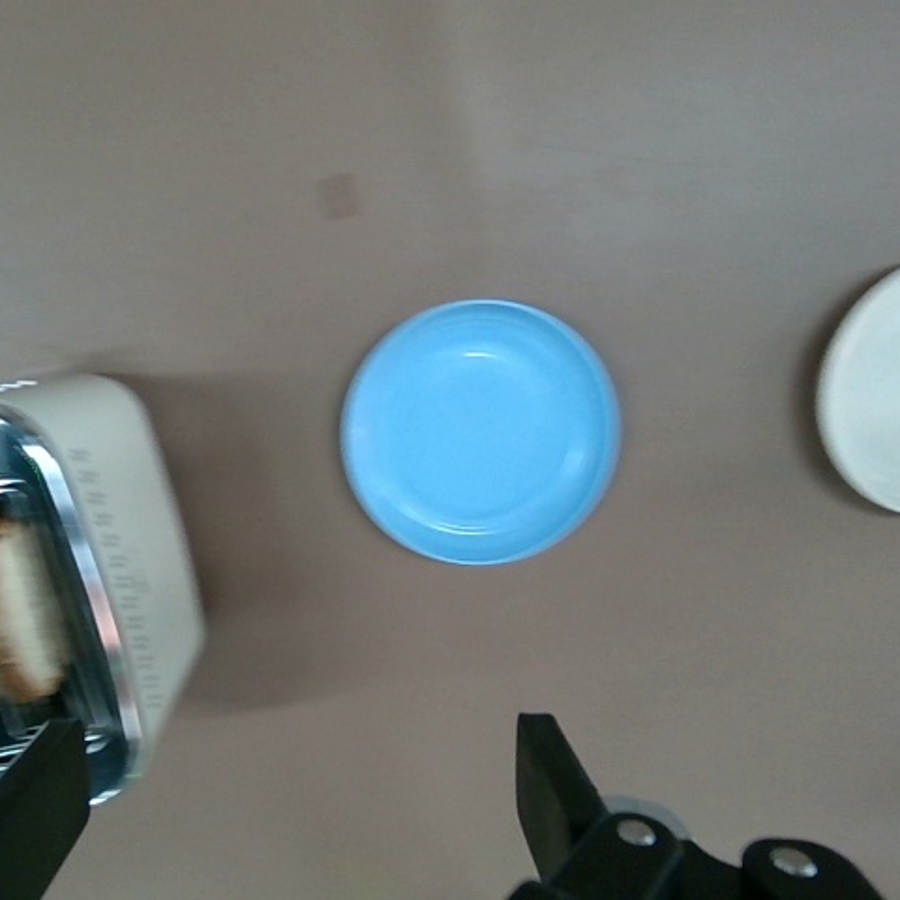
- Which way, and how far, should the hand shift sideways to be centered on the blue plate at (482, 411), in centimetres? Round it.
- Right: 11 cm
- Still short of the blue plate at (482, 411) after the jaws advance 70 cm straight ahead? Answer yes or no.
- No
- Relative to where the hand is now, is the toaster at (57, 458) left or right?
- Left
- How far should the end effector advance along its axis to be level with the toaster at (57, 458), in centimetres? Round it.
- 23 cm
